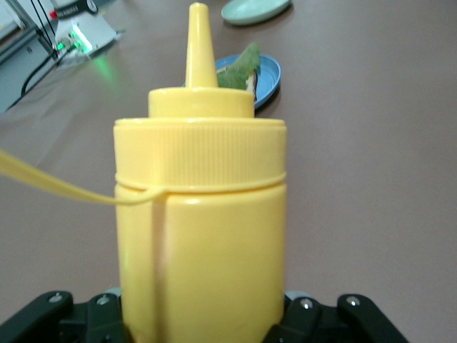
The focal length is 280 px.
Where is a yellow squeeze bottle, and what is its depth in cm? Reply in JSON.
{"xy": [202, 246], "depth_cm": 7.0}
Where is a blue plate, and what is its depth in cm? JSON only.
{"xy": [268, 73], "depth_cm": 50.6}
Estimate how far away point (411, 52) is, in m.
0.454
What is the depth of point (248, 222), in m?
0.073
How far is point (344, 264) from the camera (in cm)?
27.0
